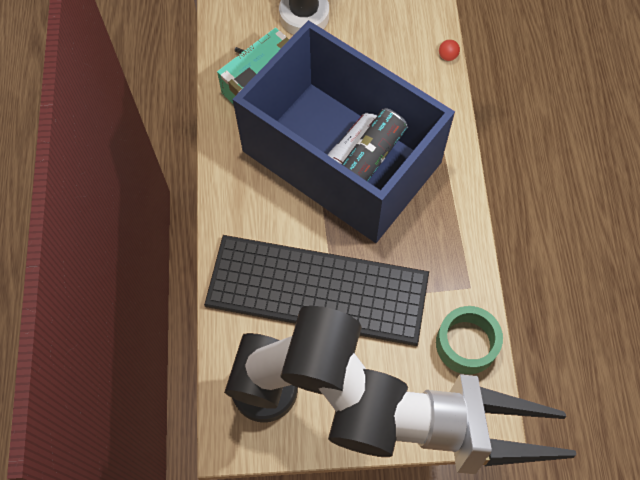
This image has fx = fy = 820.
camera-to-can at (375, 144) distance (metres) ... 1.3
front-most of the spot at (180, 373), the ball at (449, 50) ... ball at (449, 50)
measured depth of the spot at (290, 257) (metres) ... 1.4
the spot at (347, 80) distance from viewpoint (metres) ... 1.4
